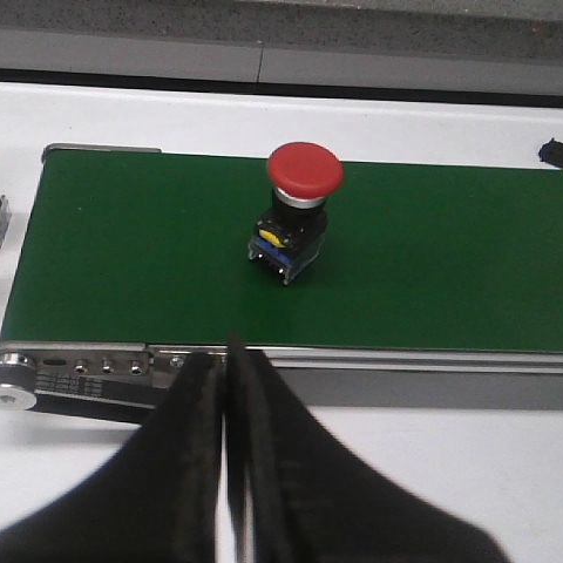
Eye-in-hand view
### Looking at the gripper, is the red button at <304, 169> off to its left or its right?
right

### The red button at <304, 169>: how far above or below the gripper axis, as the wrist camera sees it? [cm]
1.0 up

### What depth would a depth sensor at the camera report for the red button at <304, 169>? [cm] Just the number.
29.9

